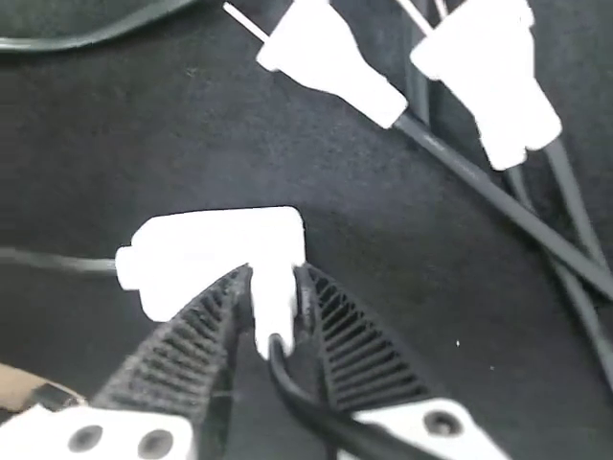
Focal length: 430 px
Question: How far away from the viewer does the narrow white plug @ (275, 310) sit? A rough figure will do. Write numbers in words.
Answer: One hundred sixteen millimetres.

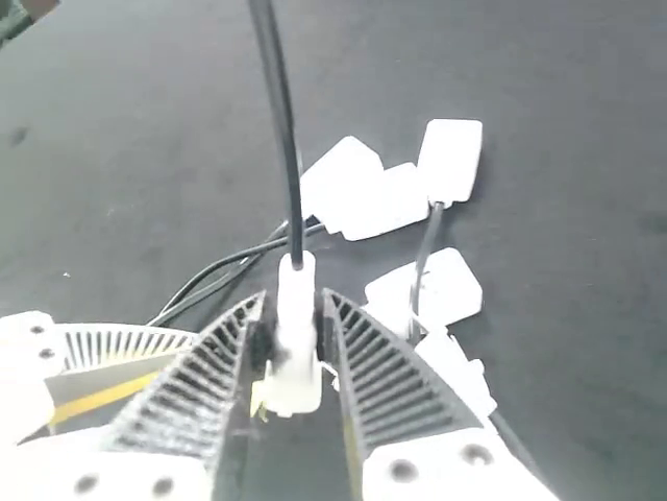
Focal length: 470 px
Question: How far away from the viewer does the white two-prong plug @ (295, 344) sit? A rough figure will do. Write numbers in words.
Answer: One hundred twenty-five millimetres.

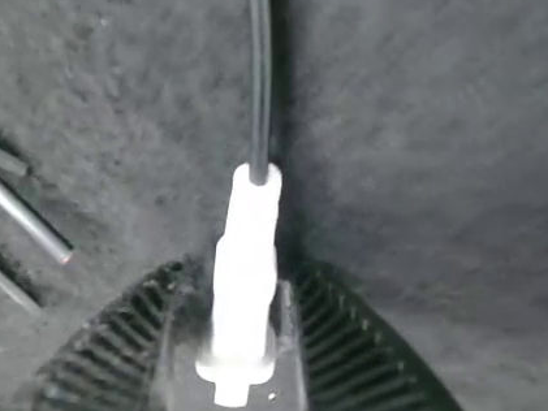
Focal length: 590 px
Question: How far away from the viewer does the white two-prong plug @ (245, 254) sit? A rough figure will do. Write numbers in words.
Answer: One hundred three millimetres.

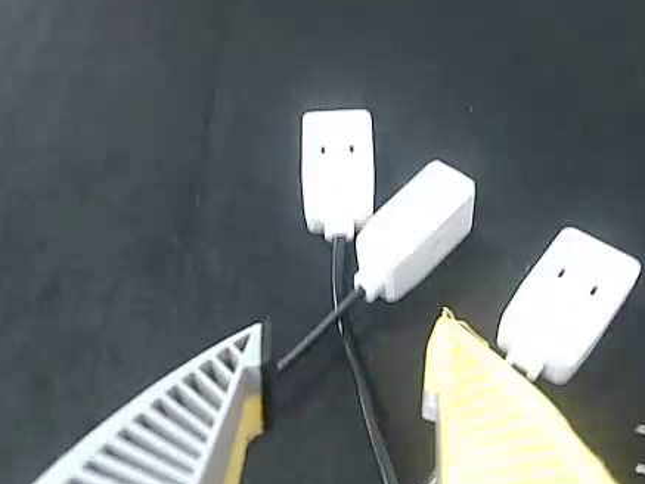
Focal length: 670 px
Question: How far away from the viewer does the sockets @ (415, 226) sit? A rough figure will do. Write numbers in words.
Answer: Two hundred forty-nine millimetres.

